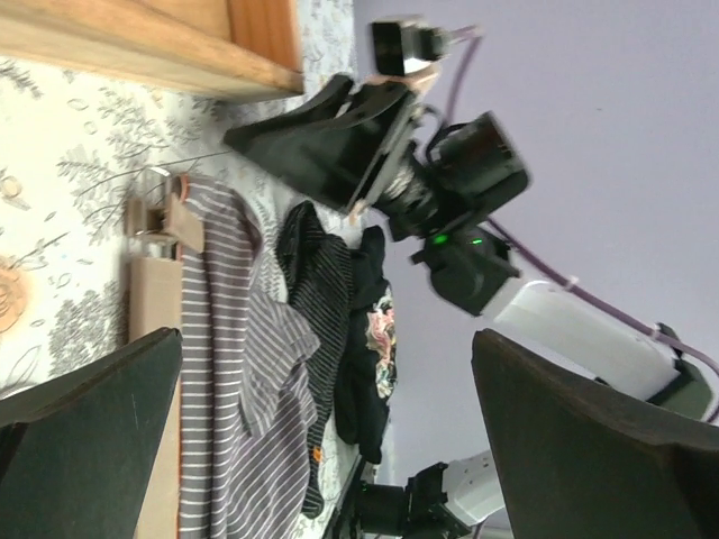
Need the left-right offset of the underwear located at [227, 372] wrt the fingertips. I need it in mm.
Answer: Left: 62 millimeters.
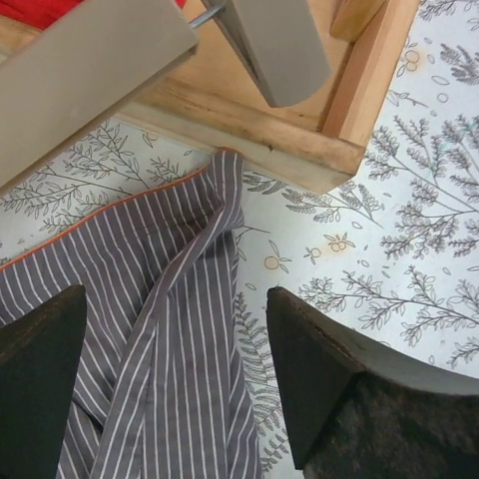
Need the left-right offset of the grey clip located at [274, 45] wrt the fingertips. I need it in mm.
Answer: Right: 28 millimeters.
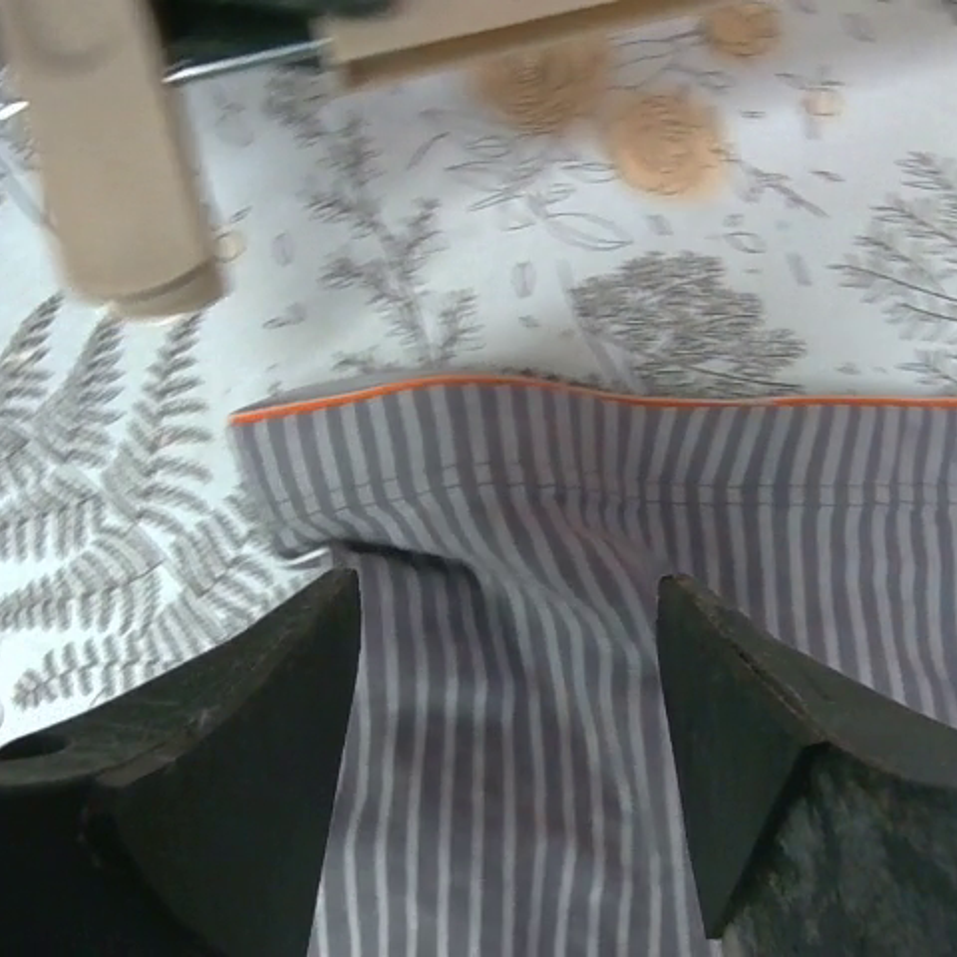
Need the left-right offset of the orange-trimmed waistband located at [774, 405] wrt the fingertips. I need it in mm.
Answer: Right: 65 millimeters.
